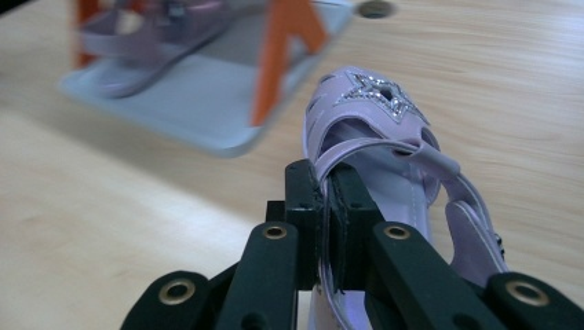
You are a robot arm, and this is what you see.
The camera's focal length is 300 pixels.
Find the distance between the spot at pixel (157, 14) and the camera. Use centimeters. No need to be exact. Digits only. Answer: 27
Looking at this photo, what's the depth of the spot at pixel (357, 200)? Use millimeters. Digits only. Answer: 81
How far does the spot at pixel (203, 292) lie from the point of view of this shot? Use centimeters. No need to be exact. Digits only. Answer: 6
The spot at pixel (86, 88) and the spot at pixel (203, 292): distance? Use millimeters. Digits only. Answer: 331
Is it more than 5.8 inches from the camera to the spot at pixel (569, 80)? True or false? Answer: True
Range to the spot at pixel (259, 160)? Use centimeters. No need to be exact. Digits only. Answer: 23
